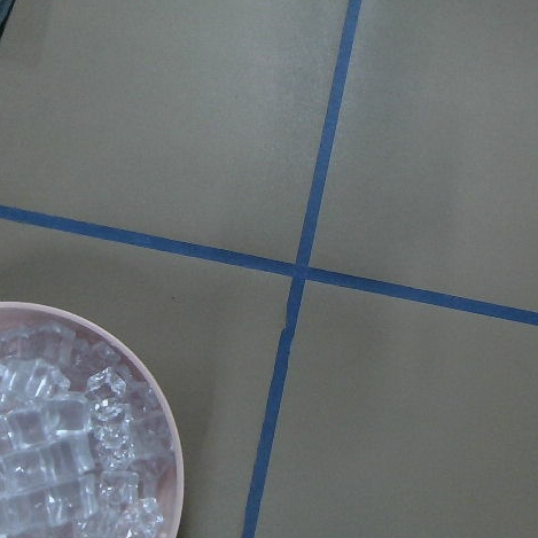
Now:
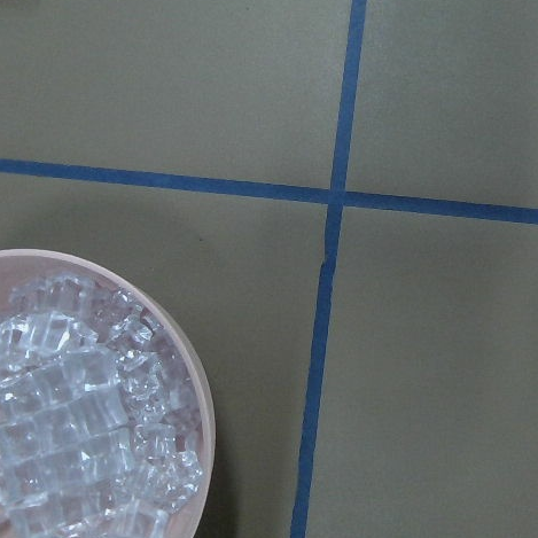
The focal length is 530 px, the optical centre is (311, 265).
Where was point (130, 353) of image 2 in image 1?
[104, 403]
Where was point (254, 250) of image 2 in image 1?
[222, 312]
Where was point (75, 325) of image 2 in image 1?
[52, 372]
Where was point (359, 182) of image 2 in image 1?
[321, 260]
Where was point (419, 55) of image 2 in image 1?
[380, 158]
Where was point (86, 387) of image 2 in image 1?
[58, 432]
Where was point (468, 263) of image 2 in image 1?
[408, 339]
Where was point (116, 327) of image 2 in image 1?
[94, 378]
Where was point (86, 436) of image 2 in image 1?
[53, 480]
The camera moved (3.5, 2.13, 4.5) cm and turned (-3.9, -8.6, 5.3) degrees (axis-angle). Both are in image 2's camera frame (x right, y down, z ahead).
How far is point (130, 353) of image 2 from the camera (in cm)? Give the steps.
Same point in image 1: (104, 403)
Lens distortion: small
Corrected for the turn = (104, 403) rotated by (3.9, 8.6, -5.3) degrees = (205, 374)
Shift in x = 205 − 130 = 75 px
Pixels from centre = 205 − 311 = -106 px
Depth = (focal length × move right − pixels from centre × move ahead) / shift = (530 × 3.5 − (-106) × 4.5) / 75 = (1855 − (-477)) / 75 = 2332 / 75 = 31.1 cm
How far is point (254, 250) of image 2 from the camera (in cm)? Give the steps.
Same point in image 1: (222, 312)
Lens distortion: small
Corrected for the turn = (222, 312) rotated by (3.9, 8.6, -5.3) degrees = (305, 280)
Shift in x = 305 − 254 = 51 px
Pixels from centre = 305 − 311 = -6 px
Depth = (focal length × move right − pixels from centre × move ahead) / shift = (530 × 3.5 − (-6) × 4.5) / 51 = (1855 − (-27)) / 51 = 1882 / 51 = 36.9 cm
